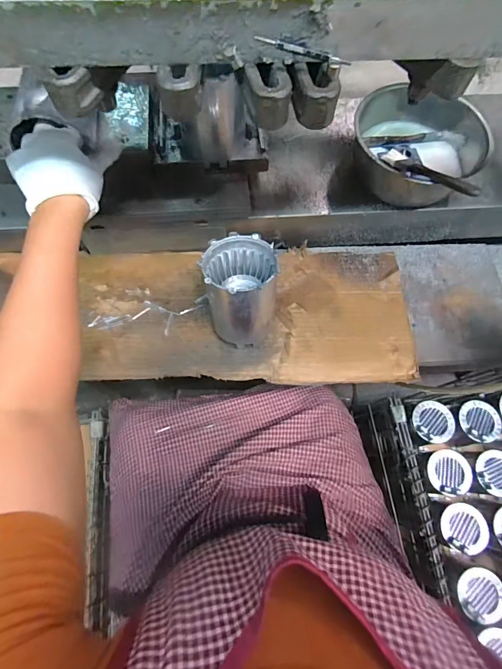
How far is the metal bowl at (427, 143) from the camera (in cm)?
53.6
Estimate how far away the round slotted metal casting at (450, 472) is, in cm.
72.6
